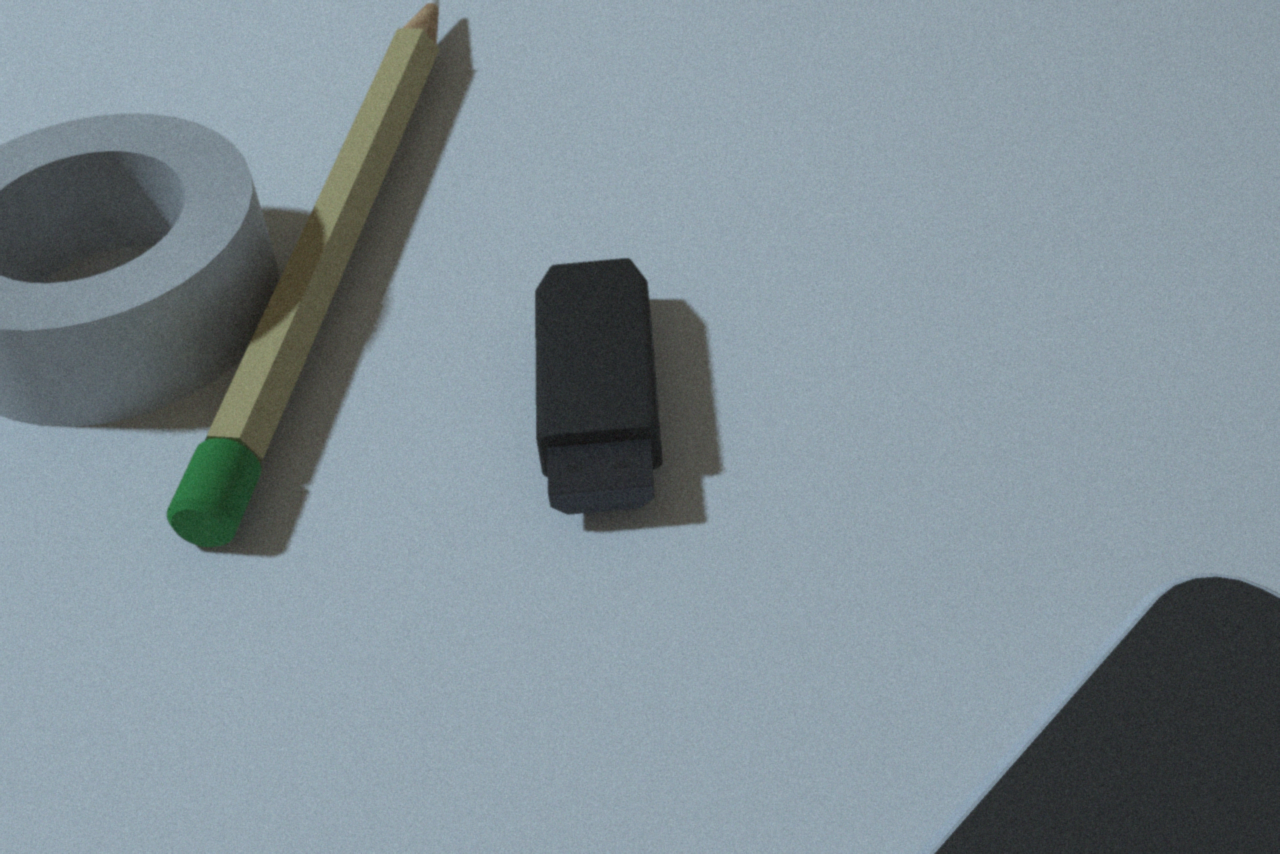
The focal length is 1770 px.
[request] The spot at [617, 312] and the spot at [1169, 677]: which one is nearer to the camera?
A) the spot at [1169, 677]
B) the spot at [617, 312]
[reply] A) the spot at [1169, 677]
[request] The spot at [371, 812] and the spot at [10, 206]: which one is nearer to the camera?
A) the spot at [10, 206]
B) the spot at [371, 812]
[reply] B) the spot at [371, 812]
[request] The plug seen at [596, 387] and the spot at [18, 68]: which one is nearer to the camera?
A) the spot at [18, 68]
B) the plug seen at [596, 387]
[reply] B) the plug seen at [596, 387]
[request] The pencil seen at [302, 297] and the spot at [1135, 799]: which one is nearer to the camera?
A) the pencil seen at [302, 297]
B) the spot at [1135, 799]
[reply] B) the spot at [1135, 799]
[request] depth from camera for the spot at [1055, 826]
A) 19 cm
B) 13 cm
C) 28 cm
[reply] A) 19 cm
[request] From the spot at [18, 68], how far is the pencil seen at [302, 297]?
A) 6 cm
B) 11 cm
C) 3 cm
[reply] B) 11 cm
